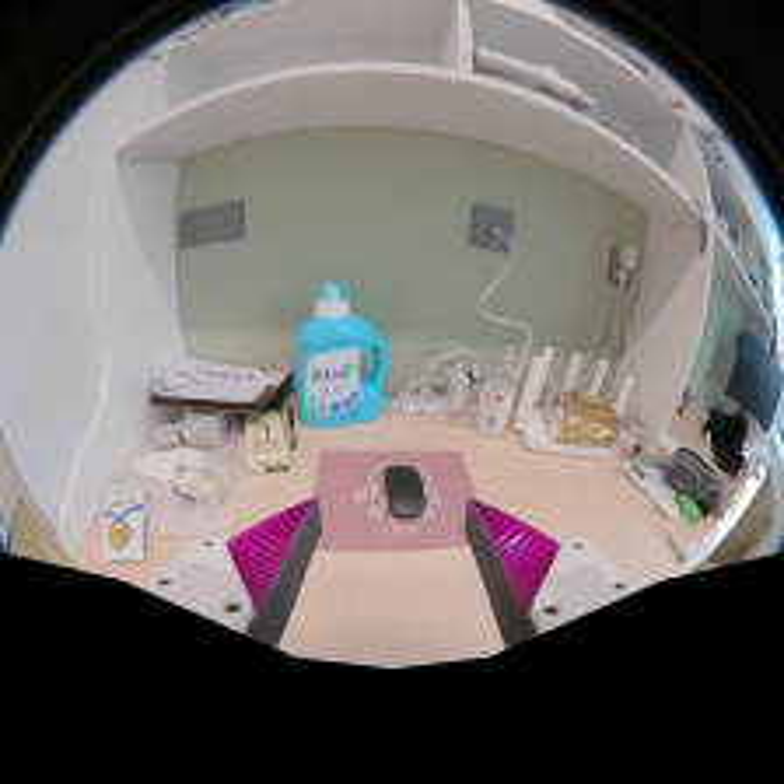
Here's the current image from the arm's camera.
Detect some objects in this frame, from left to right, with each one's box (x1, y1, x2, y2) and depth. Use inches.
- clear plastic bag: [116, 434, 242, 536], 13.4 in
- clear plastic bag: [178, 410, 228, 448], 18.6 in
- blue detergent bottle: [294, 280, 388, 427], 20.5 in
- pink mouse pad: [315, 452, 472, 553], 18.8 in
- black computer mouse: [385, 466, 427, 518], 18.3 in
- white power strip: [396, 396, 476, 416], 26.0 in
- clear plastic bottle: [476, 346, 518, 434], 22.1 in
- white wifi router: [514, 346, 634, 458], 24.1 in

